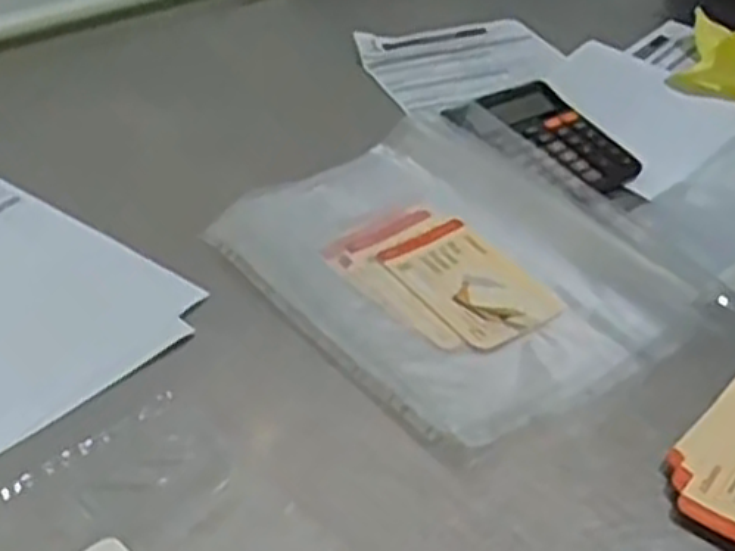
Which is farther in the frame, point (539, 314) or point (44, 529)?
point (539, 314)

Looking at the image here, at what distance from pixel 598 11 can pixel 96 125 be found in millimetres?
648

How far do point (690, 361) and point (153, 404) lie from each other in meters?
0.376

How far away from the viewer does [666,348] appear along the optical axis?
720 mm

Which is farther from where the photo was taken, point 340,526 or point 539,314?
point 539,314

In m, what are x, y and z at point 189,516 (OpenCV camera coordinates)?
(-0.107, 0.145, 0.600)

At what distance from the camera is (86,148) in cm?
125.1

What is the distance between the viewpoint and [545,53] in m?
1.091

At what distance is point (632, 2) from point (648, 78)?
268mm

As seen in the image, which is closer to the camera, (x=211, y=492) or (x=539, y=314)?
(x=211, y=492)

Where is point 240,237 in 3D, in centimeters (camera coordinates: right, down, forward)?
(-10.1, -3.0, 79.4)

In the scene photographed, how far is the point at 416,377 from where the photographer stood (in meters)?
0.688

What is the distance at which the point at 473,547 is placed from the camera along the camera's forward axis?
1.942ft

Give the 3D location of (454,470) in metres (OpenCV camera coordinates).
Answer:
(0.055, 0.123, 0.632)

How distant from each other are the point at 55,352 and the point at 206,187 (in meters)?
0.544

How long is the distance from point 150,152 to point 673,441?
79.3 cm

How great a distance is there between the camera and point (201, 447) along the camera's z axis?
64.3 centimetres

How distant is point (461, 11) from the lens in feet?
4.465

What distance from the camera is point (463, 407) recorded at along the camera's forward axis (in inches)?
26.27

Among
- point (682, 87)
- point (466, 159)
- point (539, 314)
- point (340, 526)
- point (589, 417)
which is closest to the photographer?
point (340, 526)

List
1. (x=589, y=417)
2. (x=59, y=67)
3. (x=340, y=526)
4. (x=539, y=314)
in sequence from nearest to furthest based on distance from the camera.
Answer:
1. (x=340, y=526)
2. (x=589, y=417)
3. (x=539, y=314)
4. (x=59, y=67)

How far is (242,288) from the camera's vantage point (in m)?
0.759

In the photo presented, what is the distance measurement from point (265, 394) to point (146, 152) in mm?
640
